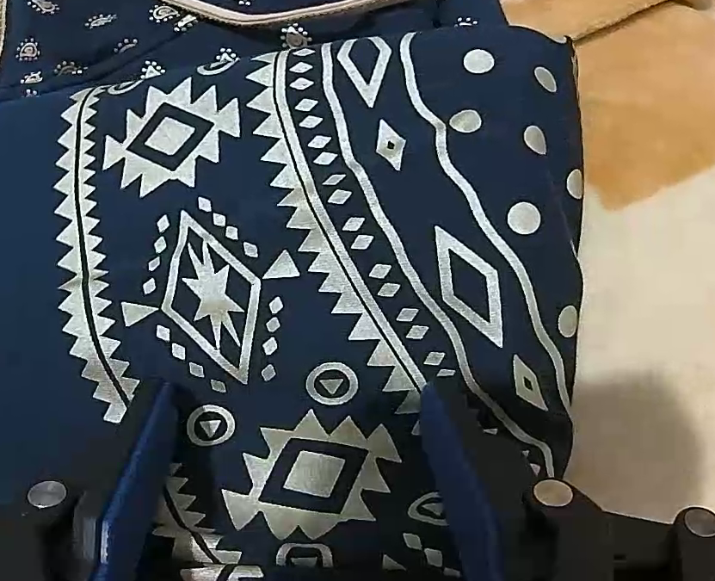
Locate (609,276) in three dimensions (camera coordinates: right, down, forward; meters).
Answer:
(0.068, -0.003, 0.131)

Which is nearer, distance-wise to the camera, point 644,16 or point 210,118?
point 210,118

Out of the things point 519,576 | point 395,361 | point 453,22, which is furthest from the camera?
point 453,22

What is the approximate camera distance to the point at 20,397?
111mm

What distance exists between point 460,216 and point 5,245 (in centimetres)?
12.1

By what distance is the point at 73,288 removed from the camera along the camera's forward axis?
0.121 m

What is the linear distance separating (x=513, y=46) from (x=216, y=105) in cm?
8.0

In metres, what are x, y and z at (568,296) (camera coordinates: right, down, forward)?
(0.051, 0.002, 0.120)

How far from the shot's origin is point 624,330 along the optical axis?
0.413 feet

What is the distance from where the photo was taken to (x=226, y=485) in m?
0.106

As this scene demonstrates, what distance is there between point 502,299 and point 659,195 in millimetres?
64

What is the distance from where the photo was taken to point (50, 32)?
147 millimetres

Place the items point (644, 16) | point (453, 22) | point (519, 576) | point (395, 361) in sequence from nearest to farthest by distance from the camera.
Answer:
point (519, 576)
point (395, 361)
point (453, 22)
point (644, 16)

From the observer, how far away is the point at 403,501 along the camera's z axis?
108mm

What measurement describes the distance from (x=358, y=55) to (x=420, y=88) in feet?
0.063

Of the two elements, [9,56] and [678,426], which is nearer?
[678,426]

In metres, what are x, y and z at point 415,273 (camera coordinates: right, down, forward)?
(0.013, -0.004, 0.118)

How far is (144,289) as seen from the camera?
12.1cm

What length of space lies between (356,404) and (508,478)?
1.55 inches

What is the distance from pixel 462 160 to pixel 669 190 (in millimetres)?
68

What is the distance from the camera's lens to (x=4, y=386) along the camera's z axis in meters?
0.111

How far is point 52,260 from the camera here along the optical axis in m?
0.123

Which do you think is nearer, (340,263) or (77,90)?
(340,263)
